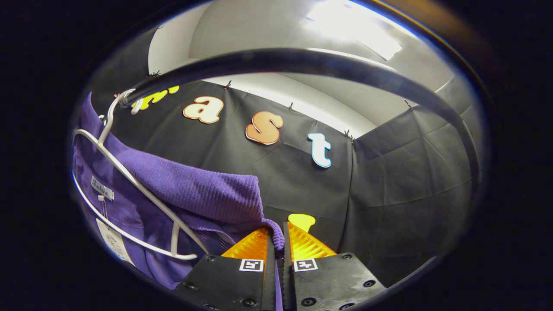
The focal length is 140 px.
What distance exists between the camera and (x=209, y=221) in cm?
12.4

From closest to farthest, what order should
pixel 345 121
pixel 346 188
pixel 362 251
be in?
pixel 362 251 < pixel 346 188 < pixel 345 121

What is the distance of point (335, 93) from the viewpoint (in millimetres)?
1684

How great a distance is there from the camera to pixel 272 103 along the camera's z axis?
0.905m

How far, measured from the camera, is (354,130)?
1639 millimetres

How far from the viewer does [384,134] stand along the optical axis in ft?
2.642

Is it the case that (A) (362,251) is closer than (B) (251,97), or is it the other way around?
(A) (362,251)

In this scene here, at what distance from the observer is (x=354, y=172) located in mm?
942

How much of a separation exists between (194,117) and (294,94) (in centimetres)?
119.8

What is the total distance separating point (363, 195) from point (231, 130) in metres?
0.938

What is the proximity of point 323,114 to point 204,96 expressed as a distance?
1.265m

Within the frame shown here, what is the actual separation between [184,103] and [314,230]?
1.097 m

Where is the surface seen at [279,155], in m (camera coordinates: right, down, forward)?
(0.011, -0.019, 0.739)

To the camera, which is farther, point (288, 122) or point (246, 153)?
point (288, 122)

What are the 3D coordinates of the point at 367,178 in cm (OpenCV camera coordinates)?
(63.9, 15.8, 82.6)

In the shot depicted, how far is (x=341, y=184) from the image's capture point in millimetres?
838

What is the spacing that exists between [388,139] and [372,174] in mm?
321

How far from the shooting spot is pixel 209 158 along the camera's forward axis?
587 mm

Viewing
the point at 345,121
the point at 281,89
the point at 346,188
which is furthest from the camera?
the point at 345,121

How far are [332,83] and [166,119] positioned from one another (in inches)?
75.80

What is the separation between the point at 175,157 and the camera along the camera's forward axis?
1.687 feet

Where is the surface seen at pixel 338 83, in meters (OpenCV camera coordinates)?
(0.839, -1.172, 1.505)

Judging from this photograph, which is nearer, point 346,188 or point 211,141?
point 211,141
